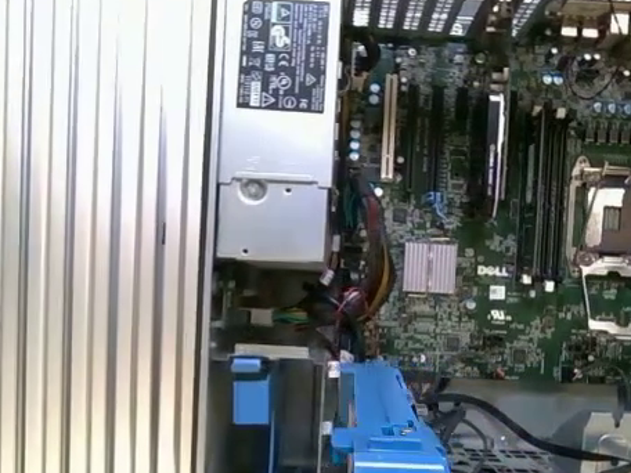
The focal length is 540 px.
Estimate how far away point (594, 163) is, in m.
0.46
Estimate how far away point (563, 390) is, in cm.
47.8
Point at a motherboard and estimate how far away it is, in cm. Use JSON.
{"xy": [493, 162], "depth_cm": 38.8}
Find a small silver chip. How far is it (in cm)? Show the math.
Position in the image: (431, 262)
Endpoints: (403, 268), (455, 268)
Size in the image = 455 - 403 = 52 px
Physical size ≈ 4.4 cm
Depth = focal length · physical size / size in the image = 540 · 4.4 / 52 = 45.7 cm
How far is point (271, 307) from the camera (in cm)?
38.5
